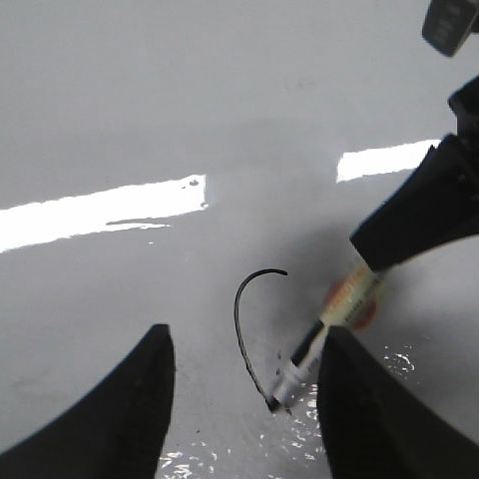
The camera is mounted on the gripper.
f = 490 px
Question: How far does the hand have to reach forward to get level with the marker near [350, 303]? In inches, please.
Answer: Approx. 5.6 in.

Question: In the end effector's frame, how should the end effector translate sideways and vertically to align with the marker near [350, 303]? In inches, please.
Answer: Right: 2.3 in, then down: 2.7 in.

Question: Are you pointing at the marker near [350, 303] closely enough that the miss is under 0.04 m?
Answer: No

